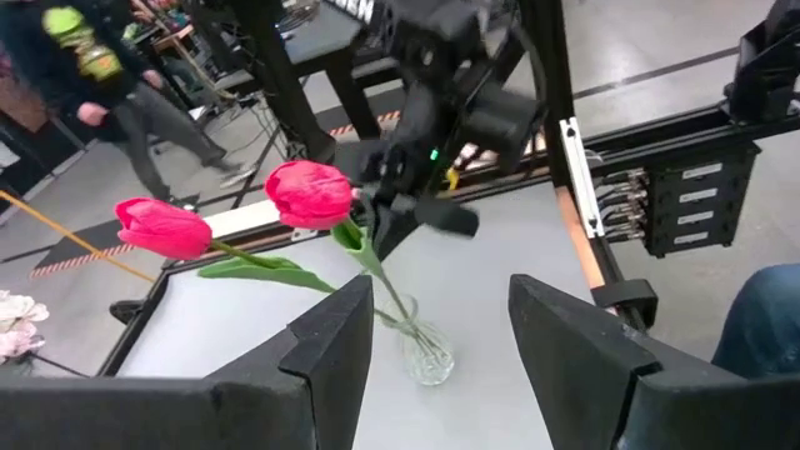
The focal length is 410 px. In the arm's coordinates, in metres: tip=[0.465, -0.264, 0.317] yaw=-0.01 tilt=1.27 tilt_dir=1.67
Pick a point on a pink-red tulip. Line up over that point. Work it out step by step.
Pink-red tulip: at (168, 230)
Where the gripper would land: below the image
Gap right in the image ~ -0.104 m
Gap up in the image ~ 0.051 m
Image right, in the arm's axes = (cos(yaw), sin(yaw)) = (cos(-0.01), sin(-0.01)) = (1.000, -0.010)
Image up, in the arm's axes = (-sin(yaw), cos(yaw)) = (0.010, 1.000)
Move = gap right * image right + gap up * image up = -0.104 * (1.000, -0.010) + 0.051 * (0.010, 1.000) = (-0.103, 0.052) m
Goal = tip + move = (0.465, -0.264) + (-0.103, 0.052) = (0.362, -0.212) m
Distance to move = sqrt((-0.103)**2 + 0.052**2) = 0.115 m
Lined up before moving (within 0.02 m)? 0.115 >= 0.02, so no
